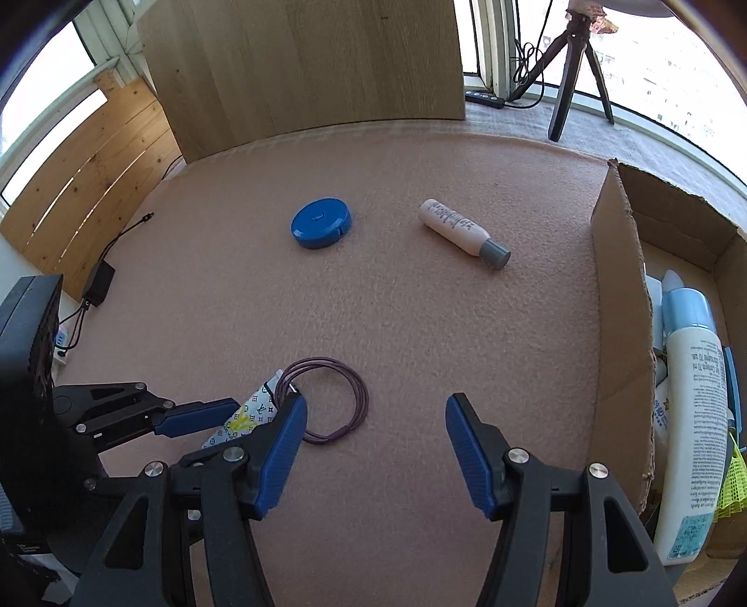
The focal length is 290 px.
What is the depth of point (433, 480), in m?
0.132
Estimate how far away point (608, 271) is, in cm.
13.7
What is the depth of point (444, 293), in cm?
17.9
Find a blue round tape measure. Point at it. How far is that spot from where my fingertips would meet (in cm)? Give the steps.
Where the fingertips would meet: at (377, 403), depth ≈ 12.9 cm
Blue round tape measure: at (322, 222), depth ≈ 21.6 cm
Ahead = object depth − fingertip depth = 21.6 − 12.9 = 8.7 cm
Right of the fingertips ≈ -4.2 cm
Down from the fingertips ≈ -11.7 cm
Distance = √(ahead² + right² + down²) = √(8.7² + (-4.2)² + (-11.7)²) = 15.2 cm
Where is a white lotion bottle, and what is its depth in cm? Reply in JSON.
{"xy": [437, 215], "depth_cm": 18.7}
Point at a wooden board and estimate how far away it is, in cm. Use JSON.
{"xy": [297, 87], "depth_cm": 29.6}
